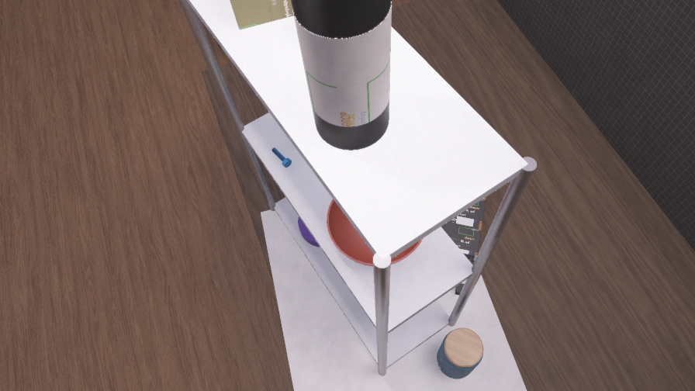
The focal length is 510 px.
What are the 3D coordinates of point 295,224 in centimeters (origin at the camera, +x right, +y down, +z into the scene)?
(-11.6, 6.4, 113.4)

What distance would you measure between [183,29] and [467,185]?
8.171 ft

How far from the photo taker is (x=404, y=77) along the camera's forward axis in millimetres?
544

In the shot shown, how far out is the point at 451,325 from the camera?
1017mm

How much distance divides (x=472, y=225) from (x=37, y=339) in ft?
5.650

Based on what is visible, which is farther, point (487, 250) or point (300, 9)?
point (487, 250)

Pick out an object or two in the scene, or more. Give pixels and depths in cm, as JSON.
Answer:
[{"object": "jar", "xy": [460, 353], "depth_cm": 87.8}, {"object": "bolt", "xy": [281, 157], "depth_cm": 85.0}]

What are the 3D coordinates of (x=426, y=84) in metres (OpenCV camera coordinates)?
(0.083, -0.117, 0.538)

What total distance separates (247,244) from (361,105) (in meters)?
1.667

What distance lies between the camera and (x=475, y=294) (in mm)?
1051

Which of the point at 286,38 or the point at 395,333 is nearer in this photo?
the point at 286,38

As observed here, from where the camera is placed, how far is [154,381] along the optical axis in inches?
71.37

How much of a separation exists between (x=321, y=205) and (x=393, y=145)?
12.93 inches

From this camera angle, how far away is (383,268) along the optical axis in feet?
1.471

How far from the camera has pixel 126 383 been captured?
1.815 m

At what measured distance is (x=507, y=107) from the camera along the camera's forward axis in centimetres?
126.4

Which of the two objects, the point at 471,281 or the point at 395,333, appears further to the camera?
the point at 395,333

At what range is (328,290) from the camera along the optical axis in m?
1.070
